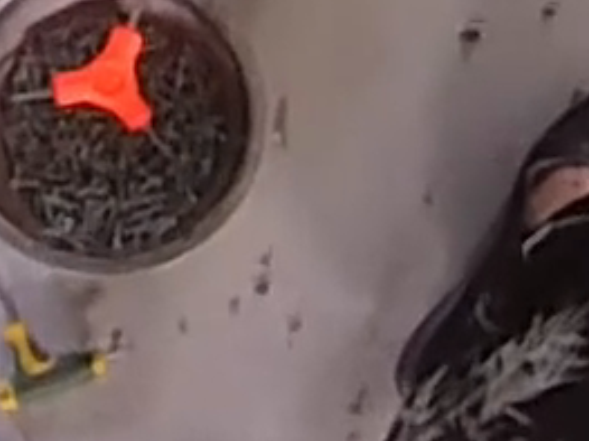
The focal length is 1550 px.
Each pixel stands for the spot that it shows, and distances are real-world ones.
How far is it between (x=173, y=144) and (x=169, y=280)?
0.085 meters

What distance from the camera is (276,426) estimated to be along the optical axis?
37.63 inches

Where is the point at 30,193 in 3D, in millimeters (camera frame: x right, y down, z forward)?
(-159, -16, 931)

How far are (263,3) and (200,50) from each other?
52 mm

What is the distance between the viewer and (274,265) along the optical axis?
959mm

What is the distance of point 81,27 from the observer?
0.942 metres

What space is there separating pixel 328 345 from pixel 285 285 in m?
0.046

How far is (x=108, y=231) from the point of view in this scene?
0.935 meters

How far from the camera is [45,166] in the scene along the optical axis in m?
0.934

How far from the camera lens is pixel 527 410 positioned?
0.468 meters

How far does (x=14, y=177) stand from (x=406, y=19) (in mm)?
267

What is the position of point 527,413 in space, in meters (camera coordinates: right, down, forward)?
(0.071, 0.058, 0.467)

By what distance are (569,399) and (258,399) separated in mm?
517

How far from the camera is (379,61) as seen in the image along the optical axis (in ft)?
3.253

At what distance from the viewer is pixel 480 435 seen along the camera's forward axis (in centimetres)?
48.1

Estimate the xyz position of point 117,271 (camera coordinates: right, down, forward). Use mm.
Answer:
(-105, 31, 919)

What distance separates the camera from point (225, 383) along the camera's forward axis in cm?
95.3

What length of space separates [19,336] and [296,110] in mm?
219
